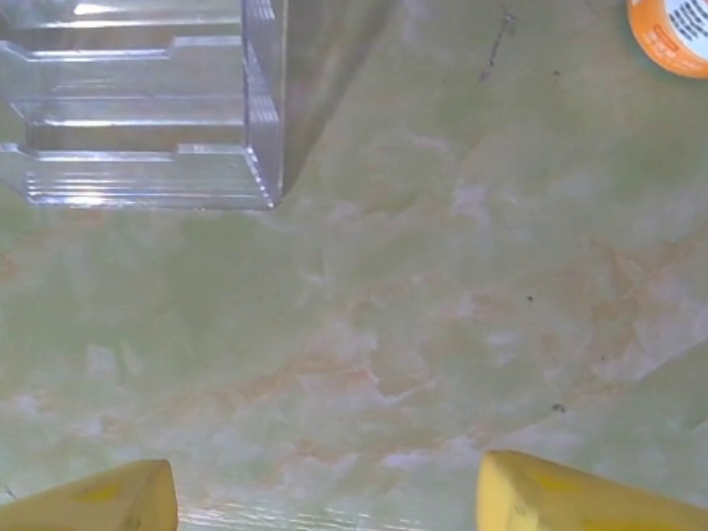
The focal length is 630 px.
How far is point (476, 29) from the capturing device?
0.23 m

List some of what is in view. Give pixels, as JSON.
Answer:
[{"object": "clear box", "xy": [100, 29]}]

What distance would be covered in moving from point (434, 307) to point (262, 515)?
0.11 m

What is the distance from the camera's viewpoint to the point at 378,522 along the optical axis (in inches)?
9.68

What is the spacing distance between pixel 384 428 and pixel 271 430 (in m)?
0.04

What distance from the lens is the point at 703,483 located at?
0.24 metres

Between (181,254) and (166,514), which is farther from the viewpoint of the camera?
(181,254)

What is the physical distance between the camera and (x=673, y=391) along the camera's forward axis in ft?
0.77

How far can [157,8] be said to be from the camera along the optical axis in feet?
0.78

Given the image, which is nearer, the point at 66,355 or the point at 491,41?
the point at 491,41

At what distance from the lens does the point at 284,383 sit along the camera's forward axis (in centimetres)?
24.5

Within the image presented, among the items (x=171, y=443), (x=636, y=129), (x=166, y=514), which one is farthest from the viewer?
(x=171, y=443)

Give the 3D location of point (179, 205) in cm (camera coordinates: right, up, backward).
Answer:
(-6.9, 2.4, -24.3)

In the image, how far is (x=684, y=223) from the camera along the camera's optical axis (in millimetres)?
231

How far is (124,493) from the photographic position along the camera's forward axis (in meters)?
0.08

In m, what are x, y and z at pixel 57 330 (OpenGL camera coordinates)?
(-0.121, -0.026, -0.250)

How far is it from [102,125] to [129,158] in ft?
0.15

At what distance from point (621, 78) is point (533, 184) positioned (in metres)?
0.05
